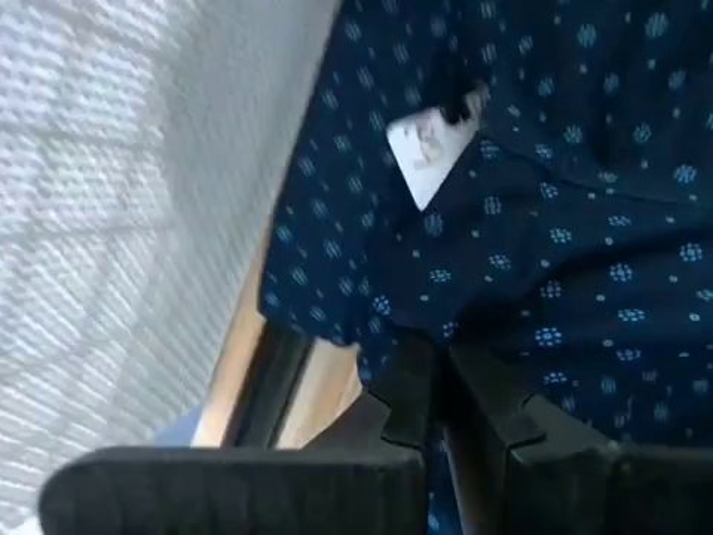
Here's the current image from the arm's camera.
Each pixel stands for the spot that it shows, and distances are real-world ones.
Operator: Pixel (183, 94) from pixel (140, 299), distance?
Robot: 7.1 cm
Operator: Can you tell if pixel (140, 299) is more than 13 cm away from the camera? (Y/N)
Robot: Y
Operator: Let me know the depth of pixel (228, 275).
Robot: 21.4 cm
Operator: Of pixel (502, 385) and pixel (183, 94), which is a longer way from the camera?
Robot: pixel (183, 94)
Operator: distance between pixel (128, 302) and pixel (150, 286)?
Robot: 0.9 cm
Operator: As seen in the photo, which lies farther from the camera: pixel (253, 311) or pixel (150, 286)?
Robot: pixel (253, 311)
